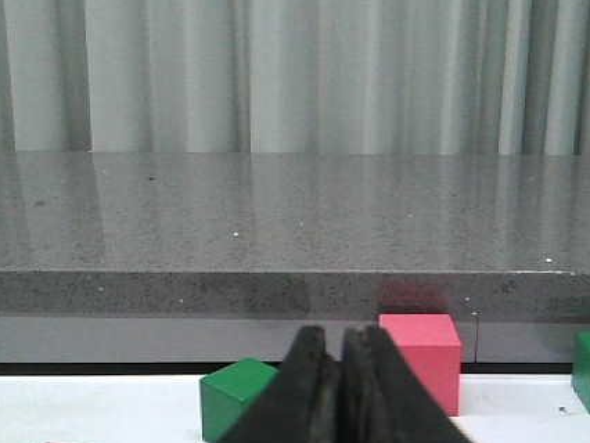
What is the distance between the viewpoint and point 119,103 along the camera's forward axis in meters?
1.21

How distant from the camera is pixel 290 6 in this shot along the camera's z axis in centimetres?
114.6

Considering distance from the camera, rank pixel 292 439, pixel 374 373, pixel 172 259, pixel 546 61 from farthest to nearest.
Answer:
pixel 546 61
pixel 172 259
pixel 374 373
pixel 292 439

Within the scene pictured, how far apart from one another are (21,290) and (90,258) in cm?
6.0

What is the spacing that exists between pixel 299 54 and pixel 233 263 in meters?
0.67

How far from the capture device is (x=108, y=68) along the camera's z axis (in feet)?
3.90

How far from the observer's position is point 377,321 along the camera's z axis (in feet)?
1.91

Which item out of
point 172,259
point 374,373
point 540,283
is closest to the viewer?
point 374,373

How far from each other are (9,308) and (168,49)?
701 mm

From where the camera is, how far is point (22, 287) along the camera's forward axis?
1.957ft

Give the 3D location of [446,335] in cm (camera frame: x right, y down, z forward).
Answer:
(11.8, 8.9, 52.3)

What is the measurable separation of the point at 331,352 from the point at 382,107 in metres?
0.67

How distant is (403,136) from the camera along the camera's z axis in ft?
3.97

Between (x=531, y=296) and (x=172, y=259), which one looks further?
(x=172, y=259)

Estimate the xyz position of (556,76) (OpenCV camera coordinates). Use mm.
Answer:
(448, -249, 1140)

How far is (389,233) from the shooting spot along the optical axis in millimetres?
684

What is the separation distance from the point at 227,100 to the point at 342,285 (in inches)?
28.25

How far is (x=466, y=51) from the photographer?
1.13 metres

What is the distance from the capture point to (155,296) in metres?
0.59

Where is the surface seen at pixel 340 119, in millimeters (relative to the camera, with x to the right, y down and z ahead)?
(80, -182, 1210)

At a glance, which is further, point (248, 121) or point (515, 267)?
point (248, 121)

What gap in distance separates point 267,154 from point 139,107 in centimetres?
24.3
